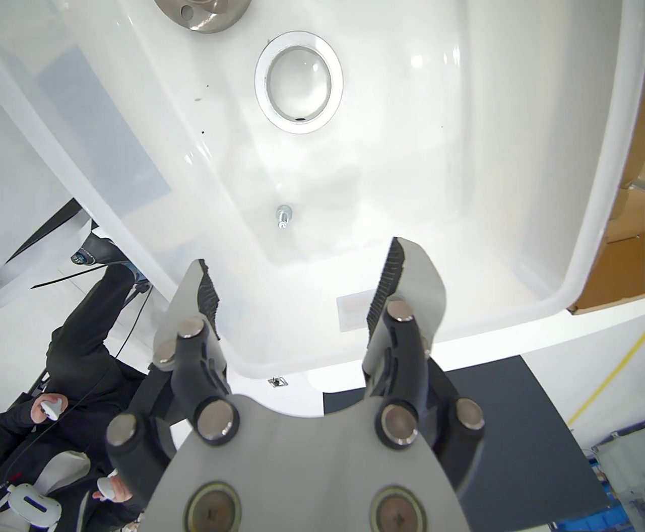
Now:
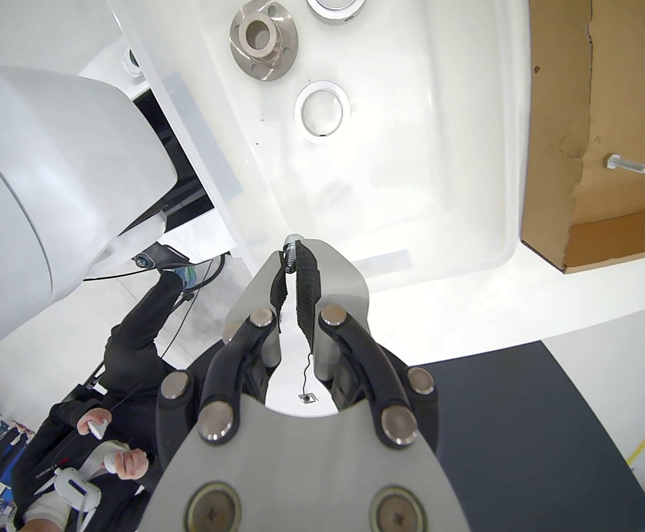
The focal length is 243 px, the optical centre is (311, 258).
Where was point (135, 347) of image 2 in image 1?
[81, 353]
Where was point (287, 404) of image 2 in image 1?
[258, 389]
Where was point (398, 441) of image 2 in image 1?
on the gripper
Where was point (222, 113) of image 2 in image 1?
[140, 78]
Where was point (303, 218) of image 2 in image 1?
[270, 232]
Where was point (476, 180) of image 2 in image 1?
[494, 192]
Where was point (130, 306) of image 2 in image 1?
[76, 298]
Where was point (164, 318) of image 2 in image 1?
[114, 315]
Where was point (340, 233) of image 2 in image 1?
[320, 250]
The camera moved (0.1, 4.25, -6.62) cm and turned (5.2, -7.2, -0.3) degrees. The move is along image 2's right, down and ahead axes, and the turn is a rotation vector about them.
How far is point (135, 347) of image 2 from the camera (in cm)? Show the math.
Same point in image 1: (81, 353)
Lens distortion: too large to triangulate
Depth by eye ≈ 86.8 cm
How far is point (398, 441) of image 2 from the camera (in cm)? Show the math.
Same point in image 1: it moves with the camera, so can't triangulate
Depth by eye ≈ 5.2 cm
